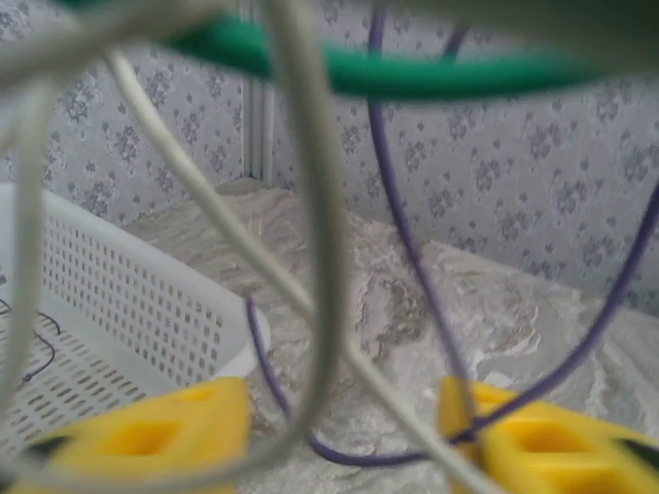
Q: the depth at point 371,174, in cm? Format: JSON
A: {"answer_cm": 69.4}
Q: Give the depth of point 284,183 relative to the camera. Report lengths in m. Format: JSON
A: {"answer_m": 0.796}
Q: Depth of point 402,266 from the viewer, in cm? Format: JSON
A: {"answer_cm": 53.5}
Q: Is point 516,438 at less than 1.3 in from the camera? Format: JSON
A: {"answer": false}
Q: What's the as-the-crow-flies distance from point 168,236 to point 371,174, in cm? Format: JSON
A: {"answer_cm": 34.3}
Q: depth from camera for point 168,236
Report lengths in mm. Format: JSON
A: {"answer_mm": 539}
